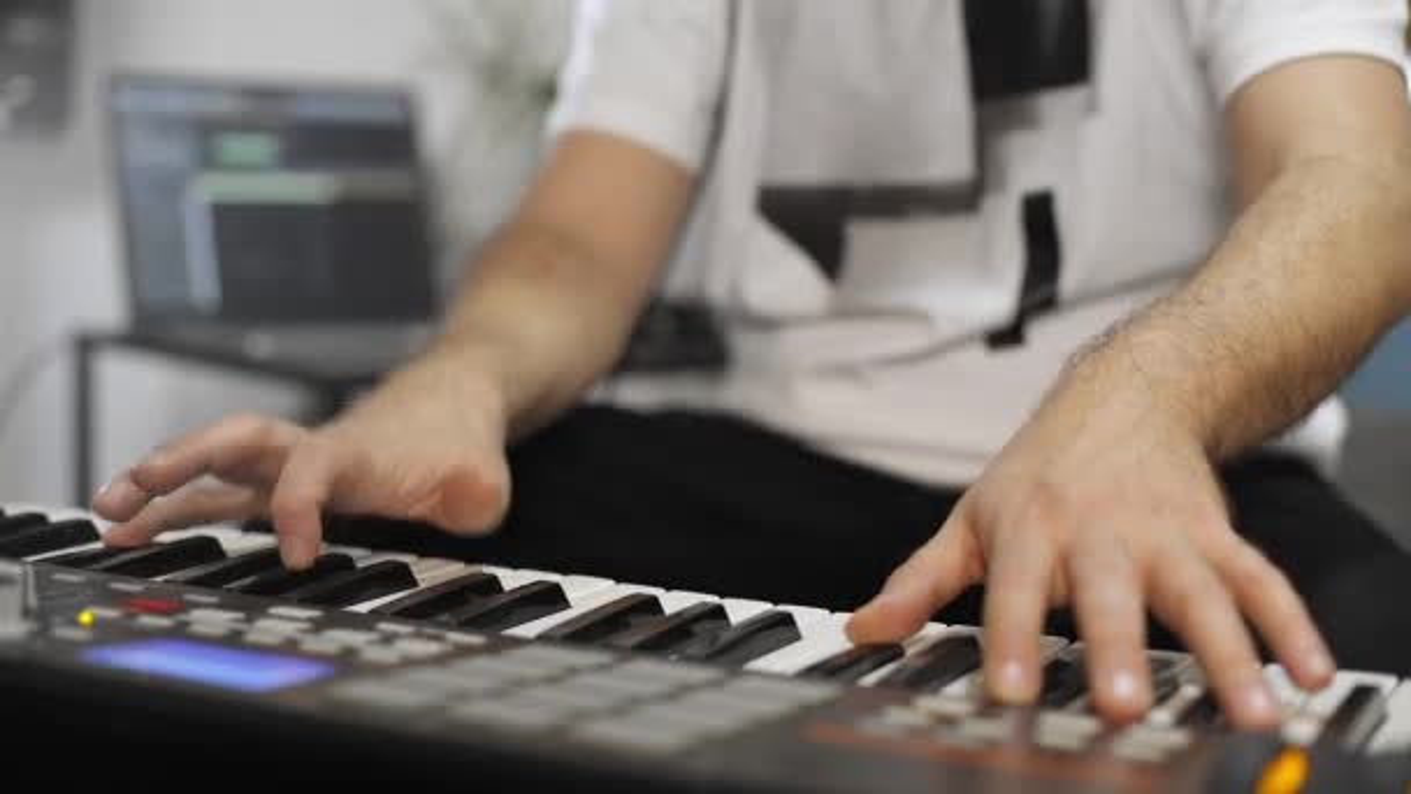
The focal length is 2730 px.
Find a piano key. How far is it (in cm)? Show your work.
Location: (581, 609)
Opposite edges: (509, 634), (660, 588)
Size in the image = sqrt((660 - 509)^2 + (634 - 588)^2) = 158 px
Actual size ≈ 6.5 cm
Depth = focal length * actual size / size in the image = 2730 * 6.5 / 158 = 112.3 cm
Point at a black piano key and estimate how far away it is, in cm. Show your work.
Location: (163, 558)
Opposite edges: (89, 569), (223, 549)
Size in the image = sqrt((223 - 89)^2 + (569 - 549)^2) = 135 px
Actual size ≈ 5.9 cm
Depth = focal length * actual size / size in the image = 2730 * 5.9 / 135 = 119.3 cm
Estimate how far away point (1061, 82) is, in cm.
171.1
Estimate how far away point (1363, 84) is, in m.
1.507
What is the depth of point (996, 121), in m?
1.728
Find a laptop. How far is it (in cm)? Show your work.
Location: (275, 219)
Opposite edges: (107, 114), (432, 316)
Size in the image = sqrt((432 - 107)^2 + (316 - 114)^2) = 383 px
Actual size ≈ 40.9 cm
Depth = focal length * actual size / size in the image = 2730 * 40.9 / 383 = 291.5 cm
